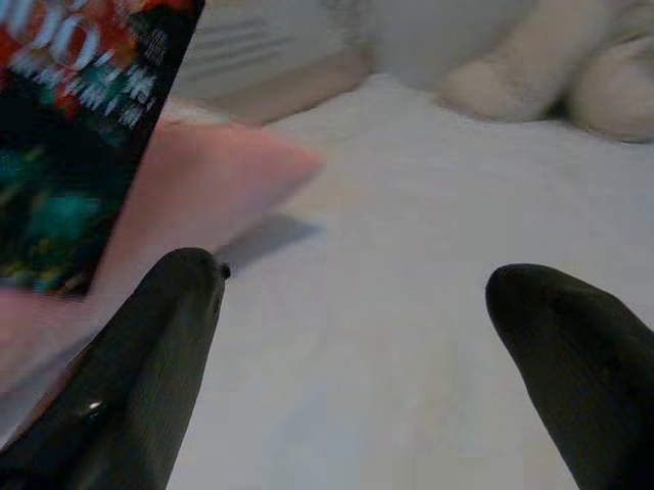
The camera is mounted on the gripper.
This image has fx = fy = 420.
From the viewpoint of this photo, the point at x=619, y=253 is 47.5 centimeters away.
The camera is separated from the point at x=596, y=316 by 7.0 centimeters.
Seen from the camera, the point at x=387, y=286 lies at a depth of 38.7 centimeters.
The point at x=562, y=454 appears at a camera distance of 7.8 centimeters.
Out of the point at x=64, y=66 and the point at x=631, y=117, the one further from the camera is the point at x=631, y=117.
